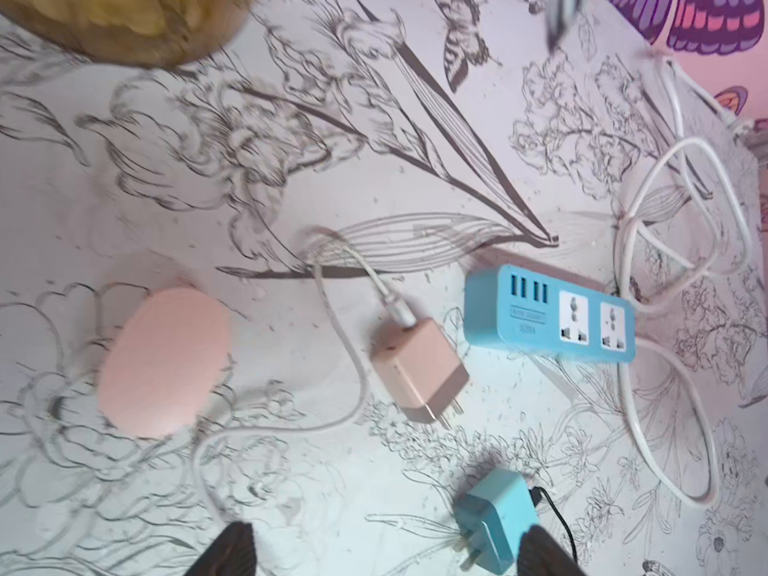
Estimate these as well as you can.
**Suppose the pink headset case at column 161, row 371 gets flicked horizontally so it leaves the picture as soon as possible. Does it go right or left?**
left

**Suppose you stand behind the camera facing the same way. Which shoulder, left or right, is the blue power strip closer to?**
right

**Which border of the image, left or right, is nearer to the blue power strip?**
right

